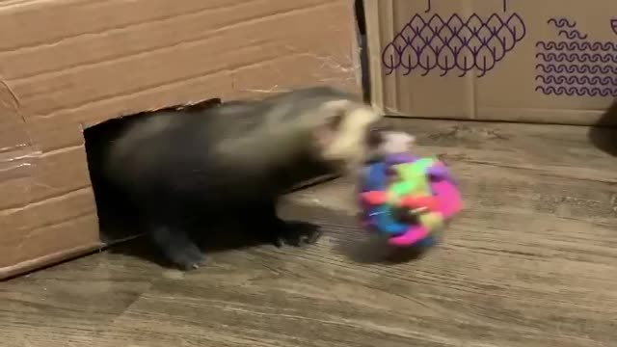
width of the colorful ball (metres) = 0.090
